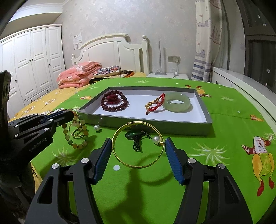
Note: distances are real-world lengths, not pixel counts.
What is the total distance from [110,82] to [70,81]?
116.3 cm

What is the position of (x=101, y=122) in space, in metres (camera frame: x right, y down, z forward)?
(-0.077, 0.017, 0.213)

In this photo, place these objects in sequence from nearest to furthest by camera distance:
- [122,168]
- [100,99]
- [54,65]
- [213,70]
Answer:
[122,168]
[100,99]
[213,70]
[54,65]

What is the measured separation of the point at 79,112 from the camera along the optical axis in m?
0.220

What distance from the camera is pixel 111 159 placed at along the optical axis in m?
0.152

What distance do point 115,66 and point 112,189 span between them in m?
1.340

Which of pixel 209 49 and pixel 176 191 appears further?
pixel 209 49

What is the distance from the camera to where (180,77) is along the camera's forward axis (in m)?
1.095

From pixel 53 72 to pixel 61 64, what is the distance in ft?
0.939

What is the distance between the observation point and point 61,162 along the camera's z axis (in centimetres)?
14.1

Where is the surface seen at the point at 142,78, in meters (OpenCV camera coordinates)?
(0.020, -0.184, 0.537)

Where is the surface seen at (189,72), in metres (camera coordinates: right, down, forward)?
(0.690, -0.565, 1.244)

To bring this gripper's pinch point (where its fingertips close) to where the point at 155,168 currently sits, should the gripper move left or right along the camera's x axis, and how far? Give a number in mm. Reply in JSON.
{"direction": "right", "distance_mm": 22}

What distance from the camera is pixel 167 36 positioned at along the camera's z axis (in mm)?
1078

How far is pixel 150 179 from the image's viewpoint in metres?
0.119

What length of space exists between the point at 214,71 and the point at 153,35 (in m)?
0.924

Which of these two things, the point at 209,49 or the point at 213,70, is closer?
the point at 209,49

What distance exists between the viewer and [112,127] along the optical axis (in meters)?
0.213

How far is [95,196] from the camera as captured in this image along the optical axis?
3.86 inches

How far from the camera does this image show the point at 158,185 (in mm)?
110

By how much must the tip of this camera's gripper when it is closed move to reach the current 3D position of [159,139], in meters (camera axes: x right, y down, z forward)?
(0.032, 0.005, 0.037)

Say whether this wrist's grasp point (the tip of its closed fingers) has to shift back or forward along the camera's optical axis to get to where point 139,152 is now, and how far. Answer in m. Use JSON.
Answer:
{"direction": "forward", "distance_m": 0.030}

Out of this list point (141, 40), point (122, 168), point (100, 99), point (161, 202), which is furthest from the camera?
point (141, 40)

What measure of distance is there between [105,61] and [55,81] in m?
1.313

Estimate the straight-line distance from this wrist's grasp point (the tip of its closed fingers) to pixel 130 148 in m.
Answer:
0.046

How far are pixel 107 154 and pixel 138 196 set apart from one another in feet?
0.222
